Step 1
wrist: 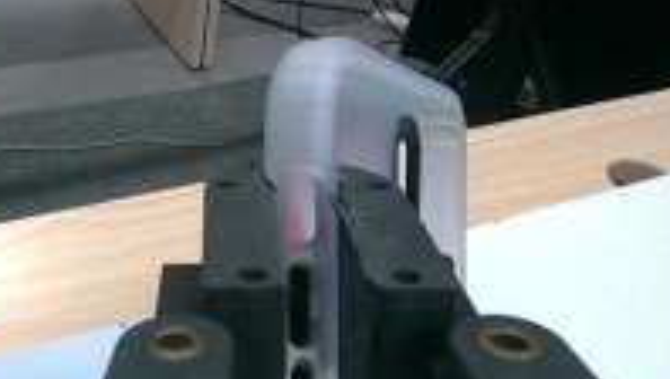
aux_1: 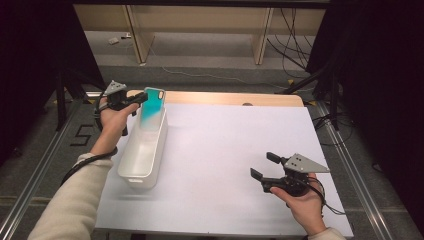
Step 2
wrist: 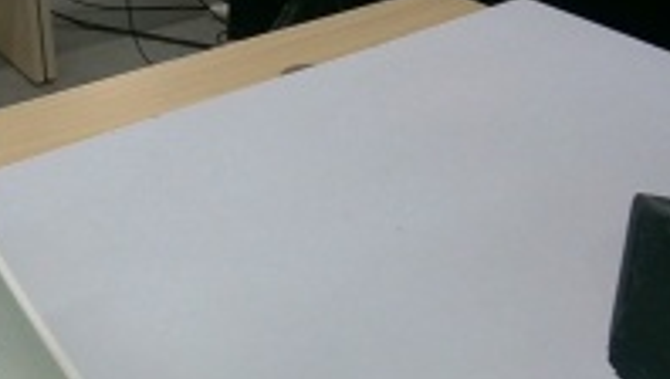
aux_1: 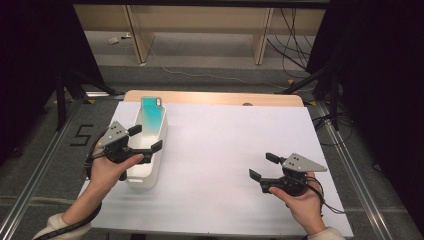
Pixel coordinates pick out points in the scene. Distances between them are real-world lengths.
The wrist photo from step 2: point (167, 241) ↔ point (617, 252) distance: 235 mm
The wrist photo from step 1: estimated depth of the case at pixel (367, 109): 134 mm
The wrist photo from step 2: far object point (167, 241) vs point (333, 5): Point (333, 5)
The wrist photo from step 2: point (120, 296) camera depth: 326 mm
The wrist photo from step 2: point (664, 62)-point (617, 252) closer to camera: Point (617, 252)
